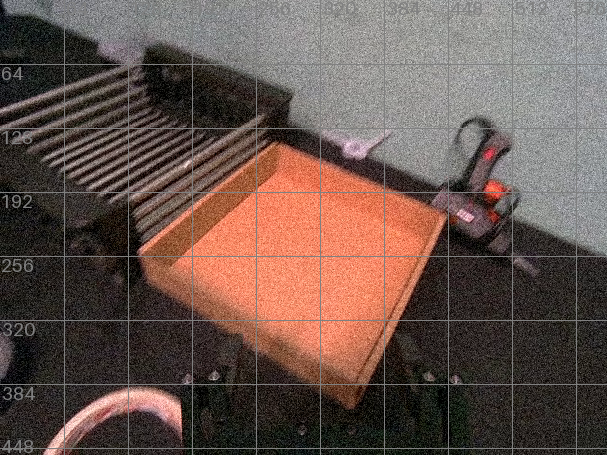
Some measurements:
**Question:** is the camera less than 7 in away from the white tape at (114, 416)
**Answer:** no

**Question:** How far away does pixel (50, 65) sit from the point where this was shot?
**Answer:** 23.6 in

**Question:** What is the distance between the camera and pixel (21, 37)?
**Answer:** 26.3 in

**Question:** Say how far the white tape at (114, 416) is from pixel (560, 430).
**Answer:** 12.0 in

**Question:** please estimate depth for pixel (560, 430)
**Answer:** 10.2 in

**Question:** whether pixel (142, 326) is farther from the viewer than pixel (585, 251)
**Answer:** no

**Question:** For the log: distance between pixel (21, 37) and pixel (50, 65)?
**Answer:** 5.8 in

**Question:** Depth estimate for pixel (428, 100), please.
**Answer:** 15.7 in

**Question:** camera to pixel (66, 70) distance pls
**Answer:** 23.2 in

